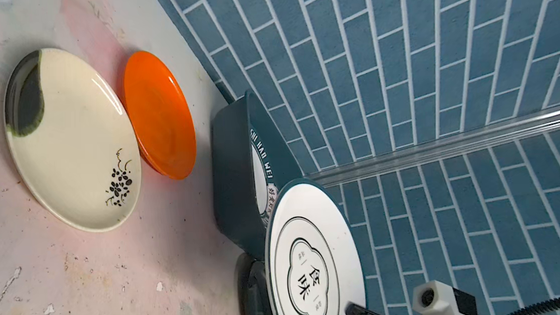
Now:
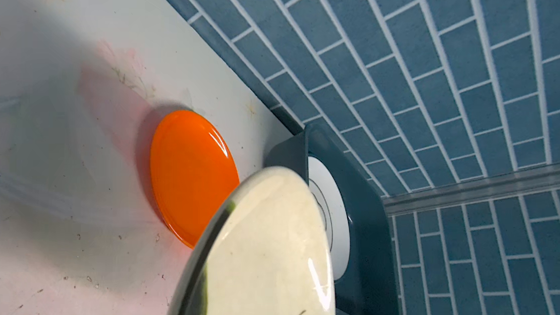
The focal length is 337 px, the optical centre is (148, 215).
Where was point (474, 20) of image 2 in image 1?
[366, 12]
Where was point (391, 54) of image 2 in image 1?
[309, 37]
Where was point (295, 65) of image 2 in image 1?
[235, 41]
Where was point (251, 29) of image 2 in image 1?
[200, 2]
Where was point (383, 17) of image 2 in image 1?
[304, 2]
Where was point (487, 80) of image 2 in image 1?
[375, 66]
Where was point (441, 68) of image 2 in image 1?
[344, 53]
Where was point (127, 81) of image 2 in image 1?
[102, 17]
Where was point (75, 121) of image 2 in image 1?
[60, 36]
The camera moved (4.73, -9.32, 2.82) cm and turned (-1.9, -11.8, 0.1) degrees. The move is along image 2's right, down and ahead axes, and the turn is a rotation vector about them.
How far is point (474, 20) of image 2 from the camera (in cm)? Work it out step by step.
Match in image 1: (366, 12)
Lens distortion: small, but non-square pixels can throw off triangulation
Depth: about 41.1 cm
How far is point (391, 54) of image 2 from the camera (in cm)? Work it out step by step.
Match in image 1: (309, 37)
Lens distortion: small, but non-square pixels can throw off triangulation
Depth: about 46.7 cm
